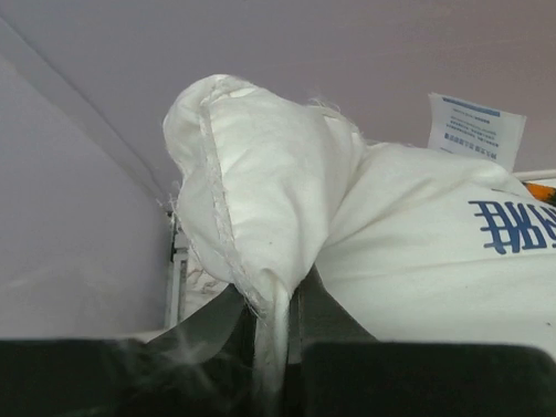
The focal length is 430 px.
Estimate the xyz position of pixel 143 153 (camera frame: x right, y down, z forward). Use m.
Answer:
(-0.153, -0.063, 0.500)

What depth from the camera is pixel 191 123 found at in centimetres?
12.5

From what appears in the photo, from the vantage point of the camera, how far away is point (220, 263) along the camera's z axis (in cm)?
10.8

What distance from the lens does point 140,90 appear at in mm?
404

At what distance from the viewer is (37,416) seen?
3.1 cm

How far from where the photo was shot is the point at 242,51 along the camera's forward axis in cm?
36.3

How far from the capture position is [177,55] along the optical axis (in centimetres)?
36.6

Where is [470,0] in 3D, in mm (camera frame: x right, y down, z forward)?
(145, -157, 317)

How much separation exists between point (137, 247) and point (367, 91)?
0.317 metres

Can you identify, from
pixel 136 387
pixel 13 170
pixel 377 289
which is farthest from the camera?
pixel 13 170

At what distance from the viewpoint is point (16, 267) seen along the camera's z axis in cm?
33.8

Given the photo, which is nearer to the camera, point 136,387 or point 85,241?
point 136,387

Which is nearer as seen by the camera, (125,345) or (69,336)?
(125,345)

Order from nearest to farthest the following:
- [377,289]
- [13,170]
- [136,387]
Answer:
[136,387]
[377,289]
[13,170]

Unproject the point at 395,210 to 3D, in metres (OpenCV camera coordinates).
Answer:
(0.046, 0.001, 0.168)

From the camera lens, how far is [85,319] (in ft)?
1.352

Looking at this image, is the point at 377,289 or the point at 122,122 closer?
the point at 377,289

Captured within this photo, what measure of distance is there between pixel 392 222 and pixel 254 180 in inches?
2.89

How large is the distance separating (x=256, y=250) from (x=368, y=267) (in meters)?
0.069

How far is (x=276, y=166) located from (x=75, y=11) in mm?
288

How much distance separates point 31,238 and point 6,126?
8.9 cm

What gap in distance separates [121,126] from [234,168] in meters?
0.375

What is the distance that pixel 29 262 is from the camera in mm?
352
